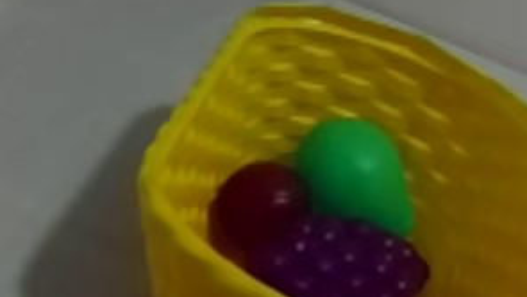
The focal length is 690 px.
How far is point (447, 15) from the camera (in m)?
0.61
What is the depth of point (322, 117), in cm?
39.3
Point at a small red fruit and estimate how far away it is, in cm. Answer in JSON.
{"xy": [256, 201], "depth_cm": 33.7}
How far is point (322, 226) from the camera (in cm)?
32.0
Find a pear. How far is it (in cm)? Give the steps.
Location: (356, 172)
Endpoints: (297, 152), (408, 186)
Apparent size = sqrt((408 - 297)^2 + (186 - 152)^2) = 116 px
Real size: about 6.3 cm
Distance = focal length * real size / apparent size = 690 * 6.3 / 116 = 37.5 cm
